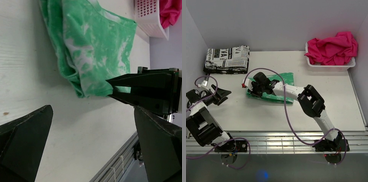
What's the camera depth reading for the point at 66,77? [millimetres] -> That's 237mm.
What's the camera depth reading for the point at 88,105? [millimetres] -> That's 356mm.
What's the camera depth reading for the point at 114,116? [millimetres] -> That's 475mm.
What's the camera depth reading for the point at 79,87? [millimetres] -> That's 251mm.
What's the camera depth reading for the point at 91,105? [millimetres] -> That's 367mm.
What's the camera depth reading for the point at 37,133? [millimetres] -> That's 117mm.
